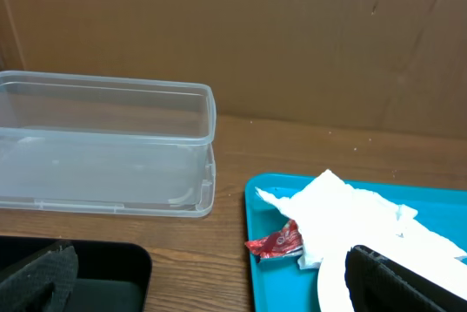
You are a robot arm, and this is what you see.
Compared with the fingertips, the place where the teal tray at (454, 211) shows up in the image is higher.
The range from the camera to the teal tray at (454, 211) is 39 centimetres.
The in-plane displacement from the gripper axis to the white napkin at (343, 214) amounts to 15 centimetres right and 14 centimetres down.
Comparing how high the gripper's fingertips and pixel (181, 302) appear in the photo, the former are higher.
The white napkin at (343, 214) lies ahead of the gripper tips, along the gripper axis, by 20 centimetres.
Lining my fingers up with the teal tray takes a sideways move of 33 centimetres right.
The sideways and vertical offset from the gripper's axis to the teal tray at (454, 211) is 33 centimetres right and 17 centimetres down.
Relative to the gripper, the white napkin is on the right.
